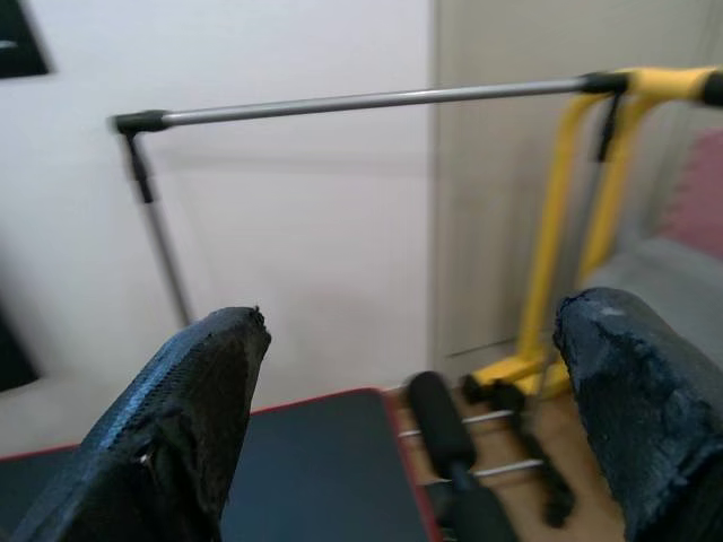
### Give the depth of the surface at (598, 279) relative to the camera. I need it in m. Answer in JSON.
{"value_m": 0.852}

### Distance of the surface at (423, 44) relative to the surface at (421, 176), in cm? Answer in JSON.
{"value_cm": 22.0}

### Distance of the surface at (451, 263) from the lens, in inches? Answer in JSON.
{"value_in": 41.5}

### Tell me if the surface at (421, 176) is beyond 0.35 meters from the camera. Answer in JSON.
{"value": true}

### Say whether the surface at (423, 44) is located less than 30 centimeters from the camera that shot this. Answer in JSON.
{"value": false}

